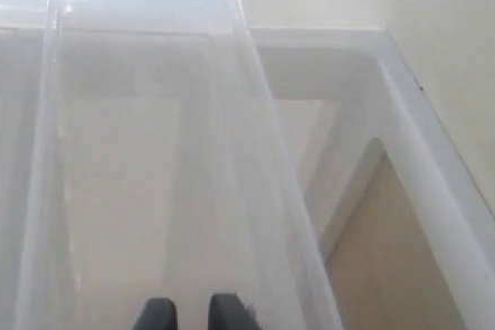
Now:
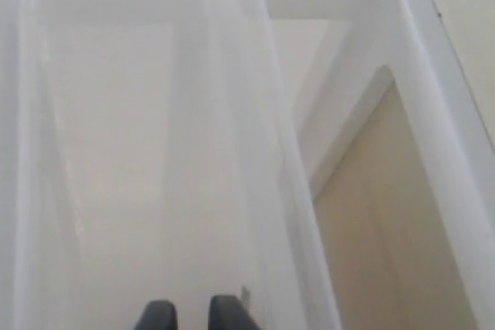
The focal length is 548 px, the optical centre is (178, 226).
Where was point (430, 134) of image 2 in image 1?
[423, 191]
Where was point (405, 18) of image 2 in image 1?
[391, 93]
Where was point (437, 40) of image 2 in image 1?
[422, 109]
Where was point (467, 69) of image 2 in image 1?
[452, 131]
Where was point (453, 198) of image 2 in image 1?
[450, 247]
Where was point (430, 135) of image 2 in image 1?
[423, 192]
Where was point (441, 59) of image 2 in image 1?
[427, 125]
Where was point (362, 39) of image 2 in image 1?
[353, 116]
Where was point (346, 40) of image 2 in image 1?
[339, 119]
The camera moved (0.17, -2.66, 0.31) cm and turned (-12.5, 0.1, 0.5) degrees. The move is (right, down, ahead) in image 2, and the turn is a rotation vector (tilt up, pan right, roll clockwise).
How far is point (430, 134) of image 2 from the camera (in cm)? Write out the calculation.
Same point in image 1: (423, 191)
Lens distortion: small
Without the rotation = (423, 191) rotated by (12.5, -0.1, -0.5) degrees = (431, 65)
Parallax in y = 65 − 134 = -69 px
Pixels from centre = 65 − 226 = -161 px
Depth = (focal length × move down − pixels from centre × move ahead) / parallax = (548 × (-2.66) − (-161) × 0.31) / (-69) = (-1457.68 − (-49.91)) / (-69) = -1407.77 / (-69) = 20.4 cm
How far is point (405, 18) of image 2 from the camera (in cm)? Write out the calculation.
Same point in image 1: (391, 93)
Lens distortion: small
Without the rotation = (391, 93) rotated by (12.5, -0.1, -0.5) degrees = (406, -45)
Parallax in y = -45 − 18 = -63 px
Pixels from centre = -45 − 226 = -271 px
Depth = (focal length × move down − pixels from centre × move ahead) / parallax = (548 × (-2.66) − (-271) × 0.31) / (-63) = (-1457.68 − (-84.01)) / (-63) = -1373.67 / (-63) = 21.8 cm
